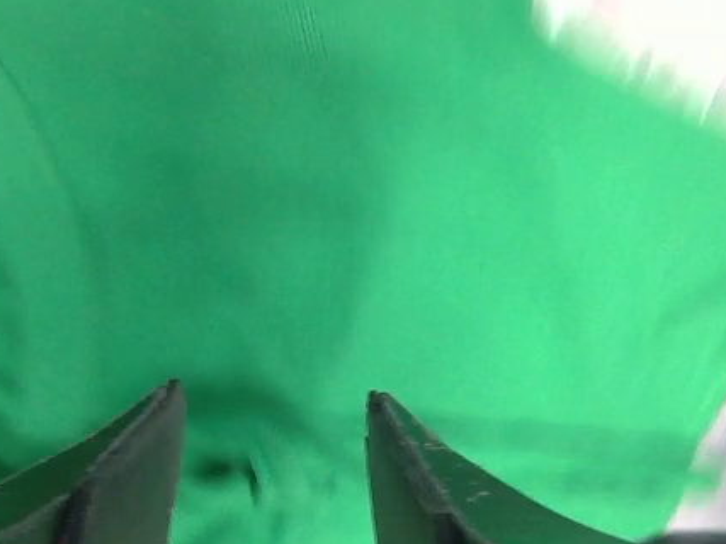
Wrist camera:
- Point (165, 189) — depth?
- about 7.7 inches
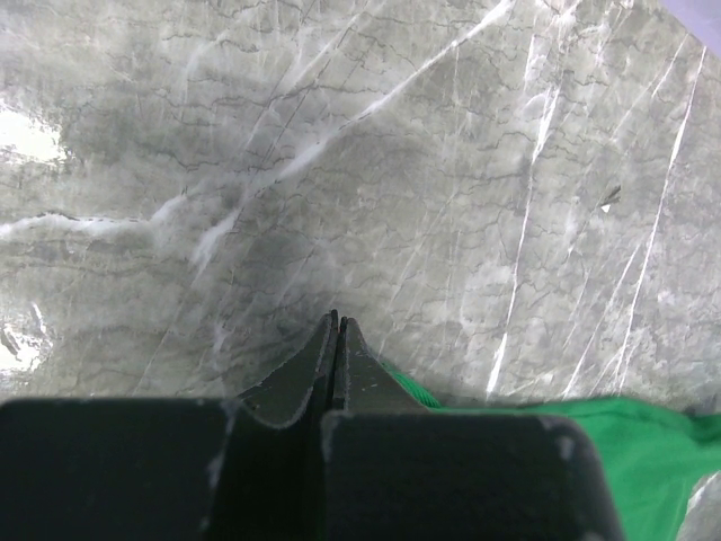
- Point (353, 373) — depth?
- about 3.7 inches
